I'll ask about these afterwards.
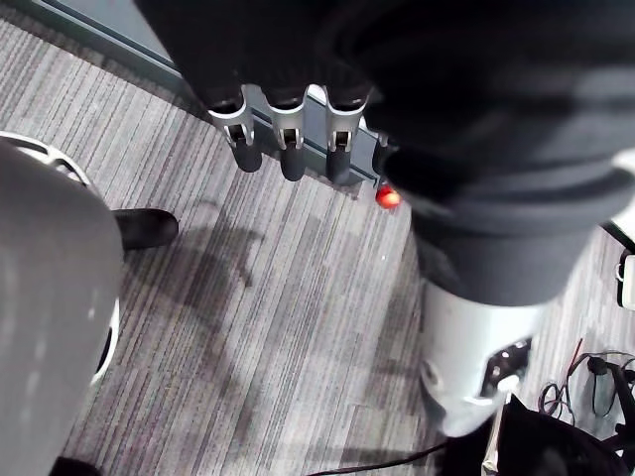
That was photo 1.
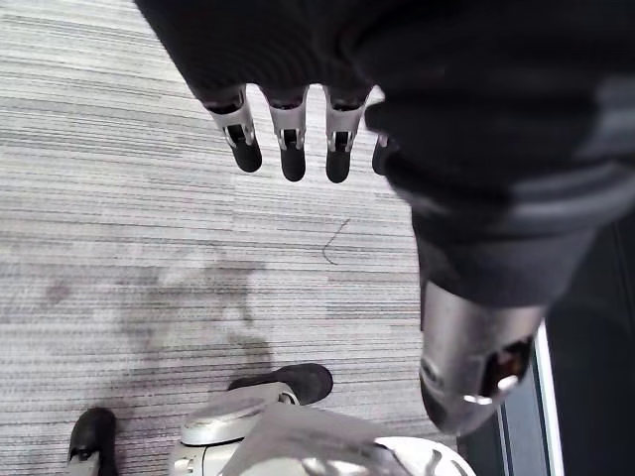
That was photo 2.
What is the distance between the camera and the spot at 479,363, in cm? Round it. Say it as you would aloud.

Eight centimetres

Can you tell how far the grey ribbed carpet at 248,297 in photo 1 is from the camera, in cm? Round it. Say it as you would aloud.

Fifty-nine centimetres

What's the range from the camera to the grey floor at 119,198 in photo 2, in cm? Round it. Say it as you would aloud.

Fifty-four centimetres

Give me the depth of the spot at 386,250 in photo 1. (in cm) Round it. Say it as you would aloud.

Seventy-three centimetres

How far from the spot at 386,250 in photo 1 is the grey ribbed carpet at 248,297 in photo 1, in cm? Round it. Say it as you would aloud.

Thirty-four centimetres

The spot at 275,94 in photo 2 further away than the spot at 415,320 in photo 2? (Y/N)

N

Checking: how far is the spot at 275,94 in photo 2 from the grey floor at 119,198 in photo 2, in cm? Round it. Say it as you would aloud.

Fifty-five centimetres

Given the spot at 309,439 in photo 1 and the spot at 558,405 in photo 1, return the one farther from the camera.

The spot at 558,405 in photo 1

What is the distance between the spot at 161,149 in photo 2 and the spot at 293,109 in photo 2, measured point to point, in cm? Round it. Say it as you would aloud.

Fifty-five centimetres

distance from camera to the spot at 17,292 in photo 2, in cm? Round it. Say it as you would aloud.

Forty-eight centimetres

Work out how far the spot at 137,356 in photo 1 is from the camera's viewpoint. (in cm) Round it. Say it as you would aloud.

Fifty-one centimetres

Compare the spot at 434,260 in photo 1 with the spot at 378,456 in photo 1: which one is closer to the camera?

The spot at 434,260 in photo 1

